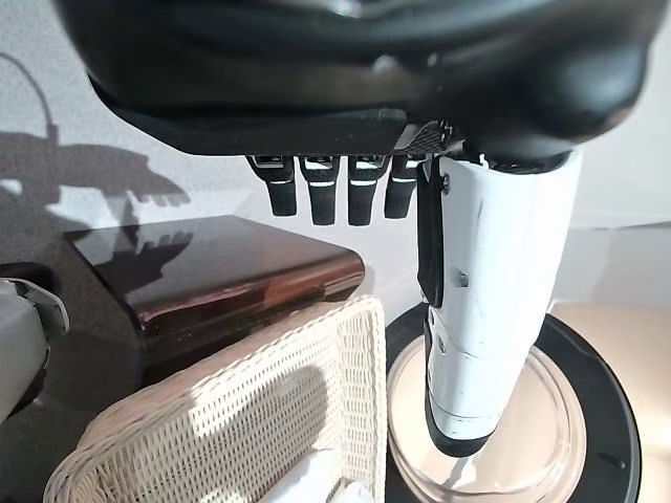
Operator: Between pixel (597, 264) and pixel (294, 244), which is nearer the lens?
Robot: Going with pixel (294, 244).
Operator: If you measured straight from pixel (152, 152) to pixel (294, 244) with a ruler, what would you get in centimetres?
Robot: Around 28.7 cm, point to point.
Operator: How much distance separates the camera from pixel (231, 232) in centimetres?
Robot: The depth is 54.0 cm.
